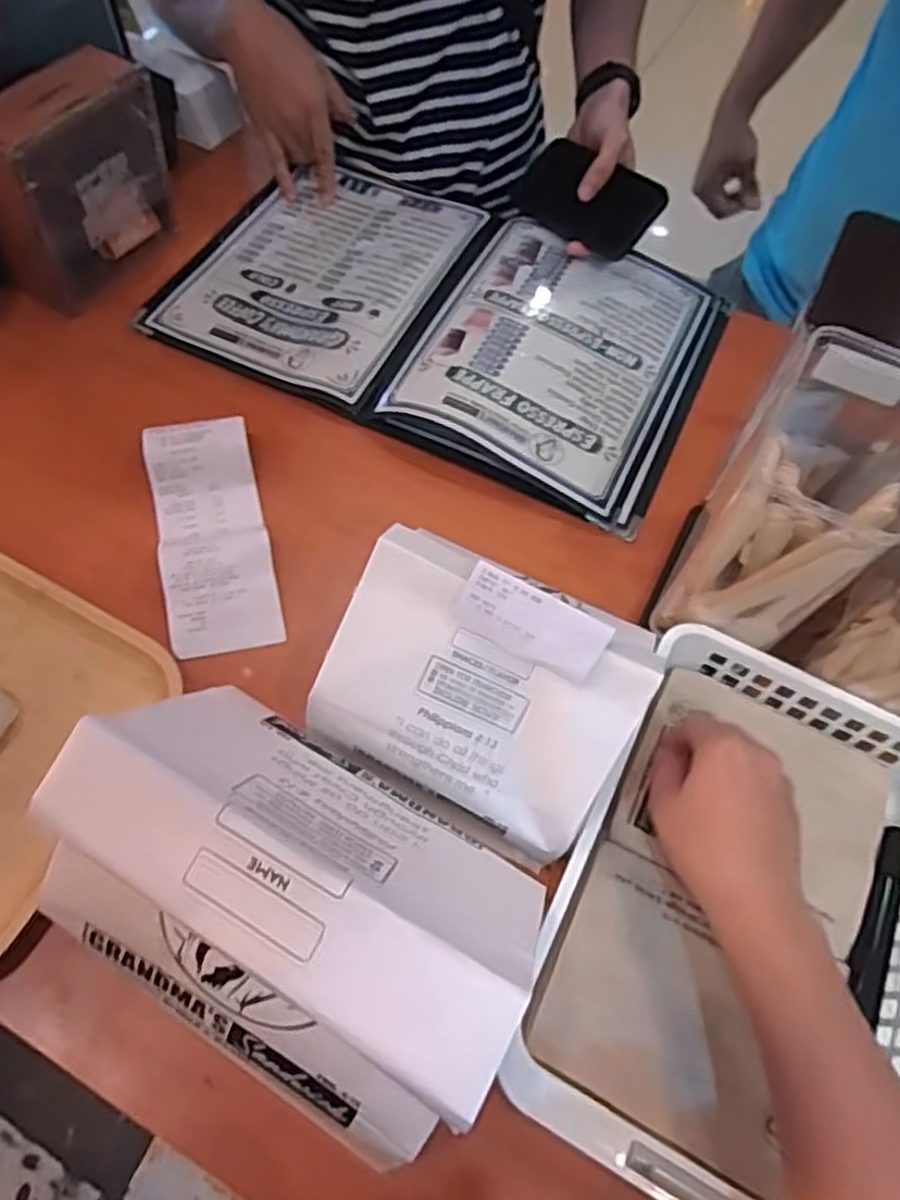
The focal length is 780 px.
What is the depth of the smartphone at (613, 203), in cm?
72.6
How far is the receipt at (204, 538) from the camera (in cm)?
57.6
